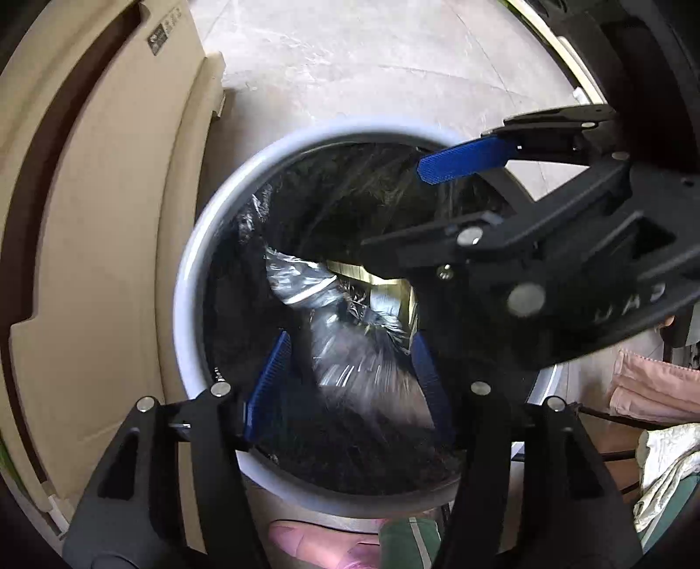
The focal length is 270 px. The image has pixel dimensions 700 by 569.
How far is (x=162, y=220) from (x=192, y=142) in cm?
11.6

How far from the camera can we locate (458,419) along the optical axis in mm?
67

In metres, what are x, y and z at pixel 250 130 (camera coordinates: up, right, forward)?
(0.225, -0.159, 0.359)

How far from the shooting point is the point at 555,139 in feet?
0.276

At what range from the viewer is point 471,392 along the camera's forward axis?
73mm

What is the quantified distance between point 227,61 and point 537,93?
2.472ft

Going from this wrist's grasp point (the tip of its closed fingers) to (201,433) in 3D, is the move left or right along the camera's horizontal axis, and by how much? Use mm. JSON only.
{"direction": "left", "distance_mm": 40}

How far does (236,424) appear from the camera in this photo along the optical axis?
0.212ft

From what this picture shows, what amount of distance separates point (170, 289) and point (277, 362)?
0.743ft

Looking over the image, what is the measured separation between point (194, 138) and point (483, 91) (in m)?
0.555

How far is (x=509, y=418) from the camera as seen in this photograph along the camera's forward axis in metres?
0.060

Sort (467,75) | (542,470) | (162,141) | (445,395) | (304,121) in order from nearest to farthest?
(542,470) → (445,395) → (162,141) → (304,121) → (467,75)

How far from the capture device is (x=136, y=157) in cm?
18.0

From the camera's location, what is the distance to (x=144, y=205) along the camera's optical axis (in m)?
0.207

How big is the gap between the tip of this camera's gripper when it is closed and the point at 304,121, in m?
0.369

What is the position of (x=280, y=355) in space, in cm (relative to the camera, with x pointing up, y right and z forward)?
(-3.2, -2.8, 10.0)

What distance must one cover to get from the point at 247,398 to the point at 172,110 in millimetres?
336

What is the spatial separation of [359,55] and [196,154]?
37.8 centimetres

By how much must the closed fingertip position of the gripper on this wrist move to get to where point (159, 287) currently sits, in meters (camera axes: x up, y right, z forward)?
(0.021, -0.203, 0.103)

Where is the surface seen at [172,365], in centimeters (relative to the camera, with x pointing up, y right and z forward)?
(-9.9, -19.5, 23.5)

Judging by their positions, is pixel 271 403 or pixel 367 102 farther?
pixel 367 102

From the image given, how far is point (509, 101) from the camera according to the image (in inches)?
17.24

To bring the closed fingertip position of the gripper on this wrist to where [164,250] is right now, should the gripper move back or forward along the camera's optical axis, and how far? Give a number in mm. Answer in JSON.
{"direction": "forward", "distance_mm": 112}

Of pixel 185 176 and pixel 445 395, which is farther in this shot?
pixel 185 176

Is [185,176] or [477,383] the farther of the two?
[185,176]

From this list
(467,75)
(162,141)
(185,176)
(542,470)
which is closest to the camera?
(542,470)

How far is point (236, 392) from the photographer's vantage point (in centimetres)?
7.6
